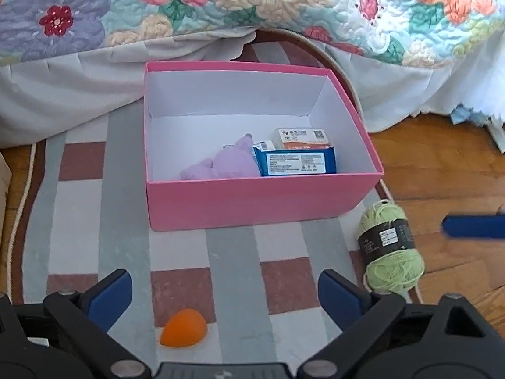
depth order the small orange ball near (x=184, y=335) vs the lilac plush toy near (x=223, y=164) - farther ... the lilac plush toy
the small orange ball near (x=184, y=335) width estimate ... 4.8 centimeters
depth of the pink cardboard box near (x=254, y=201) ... 37.4 centimeters
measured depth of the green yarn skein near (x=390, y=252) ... 36.4 centimeters
